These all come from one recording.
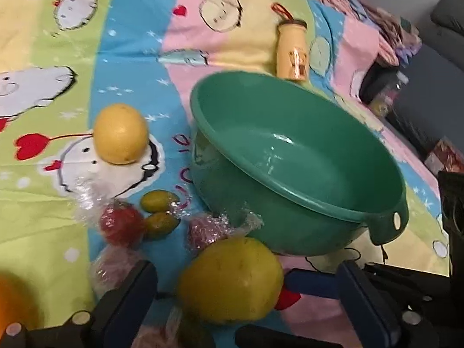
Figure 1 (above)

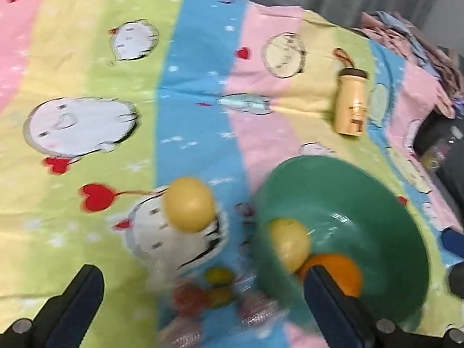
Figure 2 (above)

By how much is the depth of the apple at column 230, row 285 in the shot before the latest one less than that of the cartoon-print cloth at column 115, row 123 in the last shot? 241 millimetres
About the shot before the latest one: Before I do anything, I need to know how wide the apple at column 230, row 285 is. 63 millimetres
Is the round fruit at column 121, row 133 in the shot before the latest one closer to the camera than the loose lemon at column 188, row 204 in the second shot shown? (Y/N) Y
